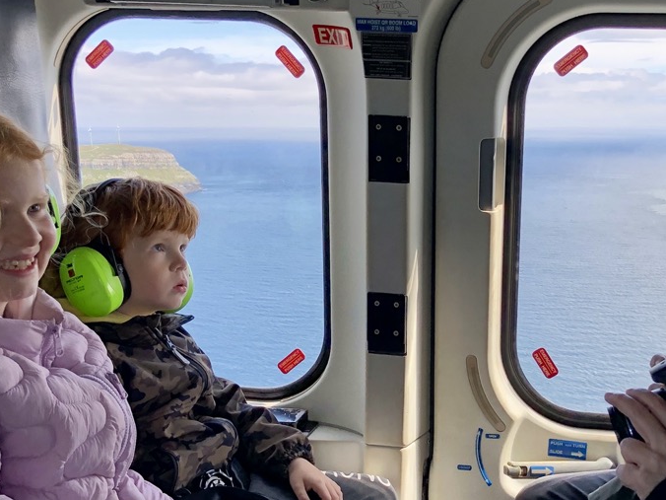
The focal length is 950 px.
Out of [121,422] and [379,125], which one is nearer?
[121,422]

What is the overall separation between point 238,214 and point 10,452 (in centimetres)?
172

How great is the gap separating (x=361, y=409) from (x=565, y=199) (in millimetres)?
998

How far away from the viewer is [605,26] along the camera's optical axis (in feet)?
9.59

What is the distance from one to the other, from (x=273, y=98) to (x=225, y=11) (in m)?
0.32

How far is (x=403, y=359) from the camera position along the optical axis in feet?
10.1

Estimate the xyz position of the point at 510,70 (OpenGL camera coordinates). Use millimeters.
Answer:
(556, 558, -2971)

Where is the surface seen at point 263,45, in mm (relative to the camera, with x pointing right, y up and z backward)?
(-219, 660, -3198)

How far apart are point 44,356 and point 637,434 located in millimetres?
1171

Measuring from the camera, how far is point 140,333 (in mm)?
2545

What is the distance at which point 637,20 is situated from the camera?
2896 mm

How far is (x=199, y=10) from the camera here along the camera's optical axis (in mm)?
3257

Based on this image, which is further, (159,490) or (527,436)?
(527,436)

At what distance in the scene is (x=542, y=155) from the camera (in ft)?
10.1

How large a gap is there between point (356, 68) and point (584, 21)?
2.38 feet

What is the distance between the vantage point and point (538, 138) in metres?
3.06

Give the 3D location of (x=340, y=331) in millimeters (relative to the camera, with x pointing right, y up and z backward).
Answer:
(28, -284, -3302)

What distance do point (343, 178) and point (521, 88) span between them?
65 centimetres

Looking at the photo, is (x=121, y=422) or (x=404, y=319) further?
(x=404, y=319)

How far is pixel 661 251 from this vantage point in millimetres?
3107

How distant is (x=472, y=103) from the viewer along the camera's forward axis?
3013 mm
